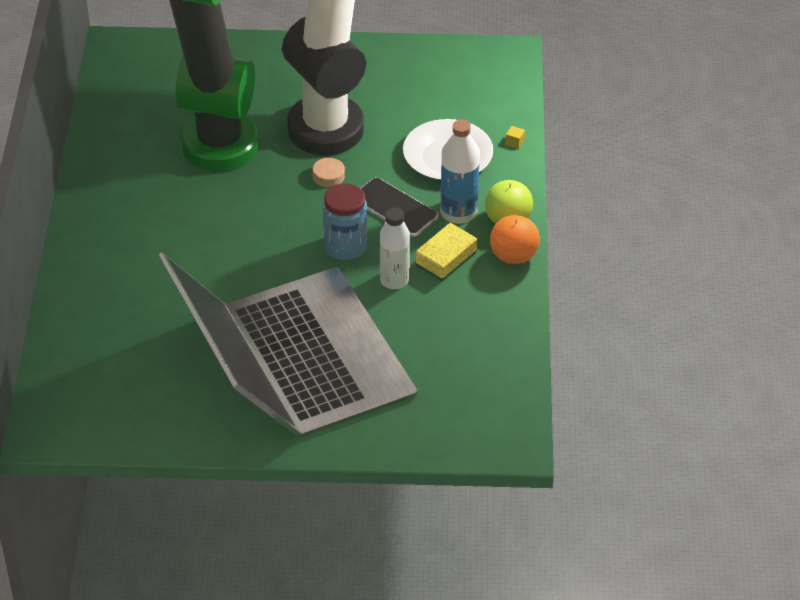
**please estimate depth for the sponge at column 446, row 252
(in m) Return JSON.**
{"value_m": 3.54}

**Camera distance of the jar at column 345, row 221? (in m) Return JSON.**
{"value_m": 3.50}

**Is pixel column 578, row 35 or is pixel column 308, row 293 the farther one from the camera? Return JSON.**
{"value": "pixel column 578, row 35"}

